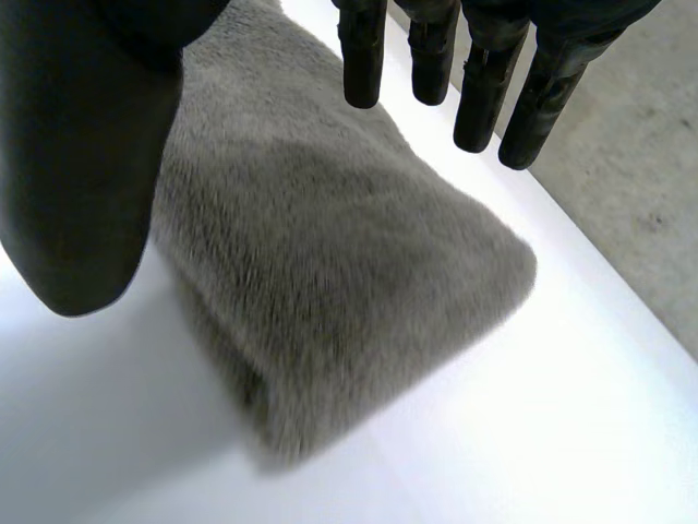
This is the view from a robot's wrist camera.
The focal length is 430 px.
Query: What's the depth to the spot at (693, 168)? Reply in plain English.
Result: From the lens, the spot at (693, 168) is about 51.2 centimeters away.
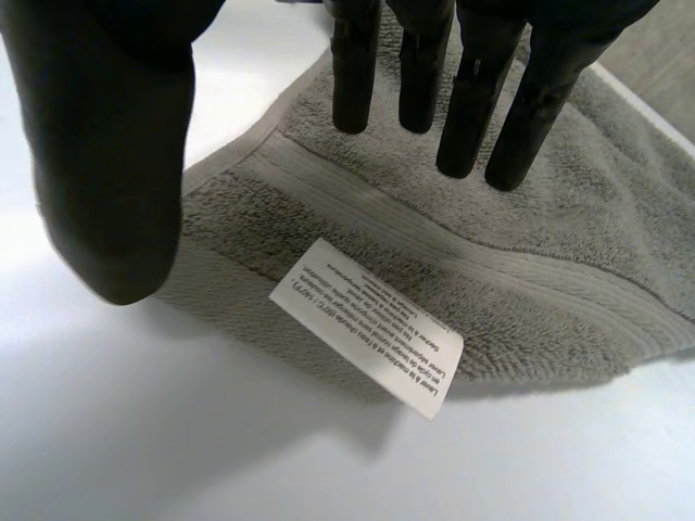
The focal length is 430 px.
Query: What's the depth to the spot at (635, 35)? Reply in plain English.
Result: From the lens, the spot at (635, 35) is about 64.6 centimeters away.
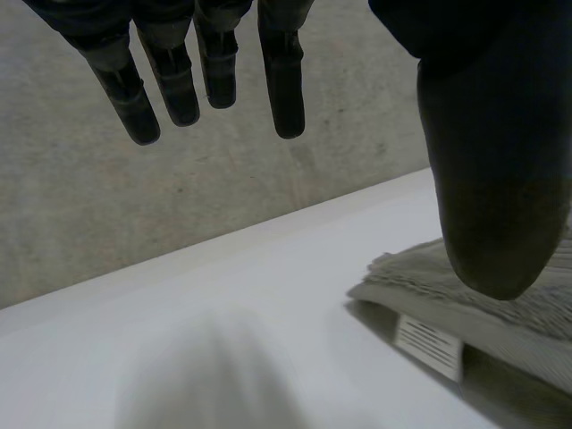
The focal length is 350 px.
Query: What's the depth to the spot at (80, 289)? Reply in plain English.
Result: From the lens, the spot at (80, 289) is about 53.2 centimeters away.
